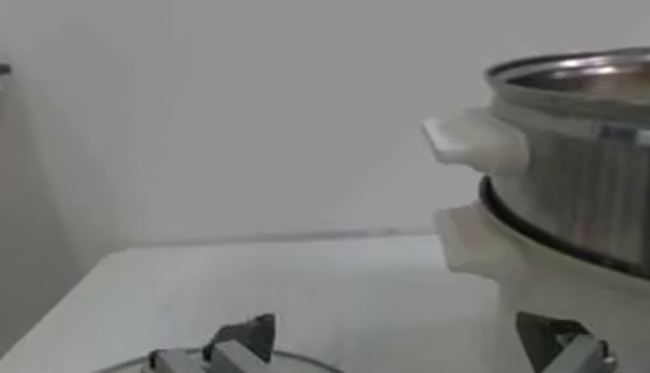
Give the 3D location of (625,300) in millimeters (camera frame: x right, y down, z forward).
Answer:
(129, 49, 249)

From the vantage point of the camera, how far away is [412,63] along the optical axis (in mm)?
641

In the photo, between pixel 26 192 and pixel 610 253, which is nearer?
pixel 610 253

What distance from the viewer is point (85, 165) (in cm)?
70.3

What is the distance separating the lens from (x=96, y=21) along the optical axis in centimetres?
65.5

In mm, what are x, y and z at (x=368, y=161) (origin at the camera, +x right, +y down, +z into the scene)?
(51, -28, 678)

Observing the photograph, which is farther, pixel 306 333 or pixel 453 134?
pixel 306 333

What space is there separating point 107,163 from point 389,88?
330mm

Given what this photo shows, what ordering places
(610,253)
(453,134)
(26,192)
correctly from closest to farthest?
(610,253) < (453,134) < (26,192)

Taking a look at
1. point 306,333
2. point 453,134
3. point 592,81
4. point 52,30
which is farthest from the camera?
point 52,30

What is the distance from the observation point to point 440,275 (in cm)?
58.6

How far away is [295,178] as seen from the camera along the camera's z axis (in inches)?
27.14

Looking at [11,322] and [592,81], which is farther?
[11,322]

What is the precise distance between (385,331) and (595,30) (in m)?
0.388

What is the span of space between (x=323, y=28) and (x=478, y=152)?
15.38 inches

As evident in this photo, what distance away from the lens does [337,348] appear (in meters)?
0.480

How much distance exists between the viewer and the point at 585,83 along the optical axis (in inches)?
16.09

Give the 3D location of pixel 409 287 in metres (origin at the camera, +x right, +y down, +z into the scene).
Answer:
(0.080, 0.096, 0.566)

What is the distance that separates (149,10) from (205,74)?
0.087 metres

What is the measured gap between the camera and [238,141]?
682mm

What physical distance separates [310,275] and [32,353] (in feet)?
0.828

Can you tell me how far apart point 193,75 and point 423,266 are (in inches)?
12.63

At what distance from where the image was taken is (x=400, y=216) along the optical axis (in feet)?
2.276
